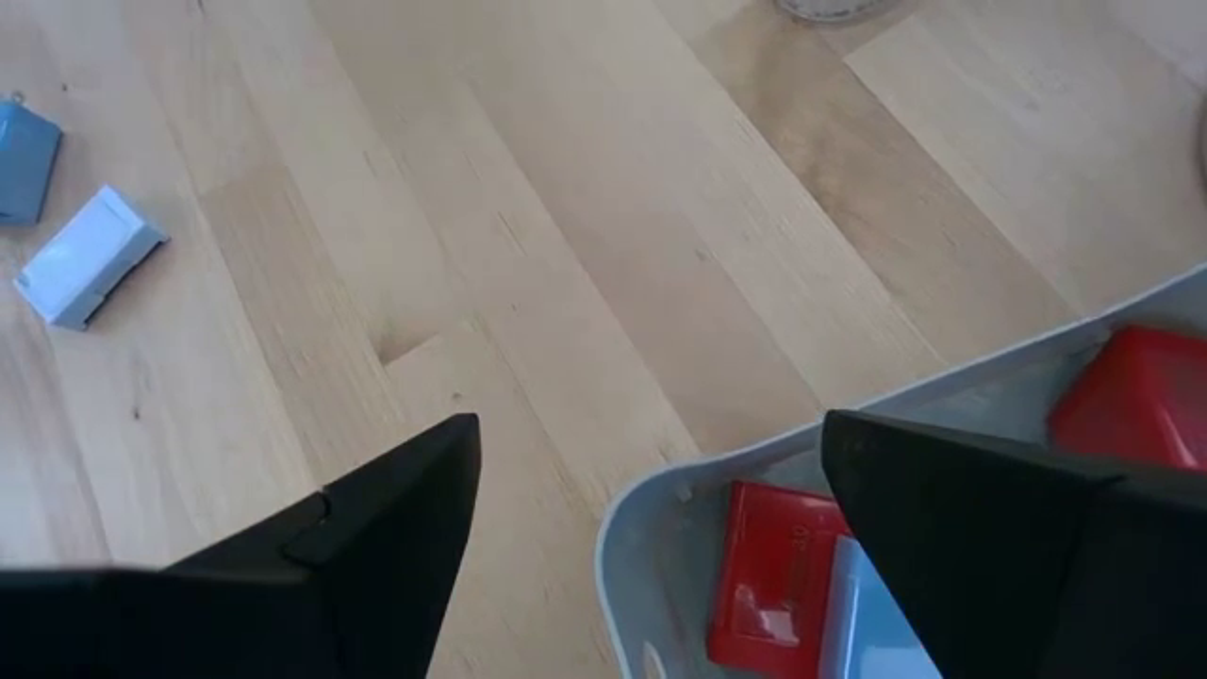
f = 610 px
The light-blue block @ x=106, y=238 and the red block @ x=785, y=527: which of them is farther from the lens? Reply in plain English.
That's the light-blue block.
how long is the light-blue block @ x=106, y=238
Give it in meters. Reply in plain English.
close to 0.062 m
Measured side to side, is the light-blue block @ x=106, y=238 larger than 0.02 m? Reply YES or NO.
YES.
